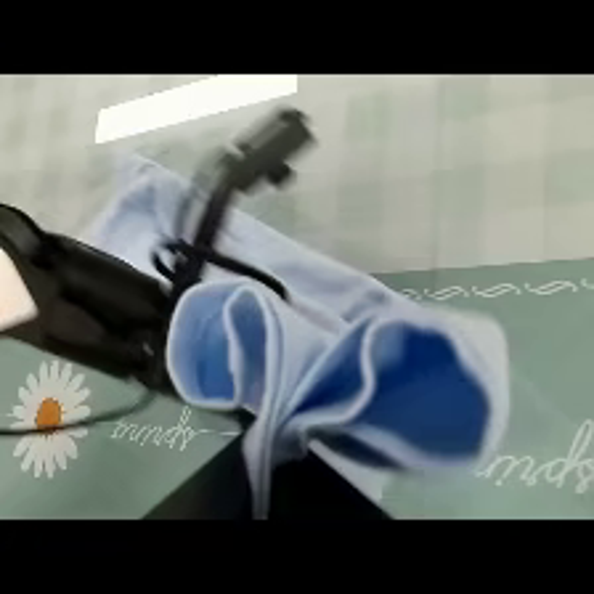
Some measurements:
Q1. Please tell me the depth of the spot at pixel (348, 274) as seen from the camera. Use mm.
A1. 486 mm

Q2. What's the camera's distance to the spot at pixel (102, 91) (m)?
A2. 0.699 m

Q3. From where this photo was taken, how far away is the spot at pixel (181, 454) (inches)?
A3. 21.2 in

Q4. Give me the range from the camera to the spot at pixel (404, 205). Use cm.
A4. 47.5 cm

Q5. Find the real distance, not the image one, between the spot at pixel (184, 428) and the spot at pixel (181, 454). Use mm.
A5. 23 mm

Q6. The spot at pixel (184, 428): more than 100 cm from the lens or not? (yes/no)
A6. no

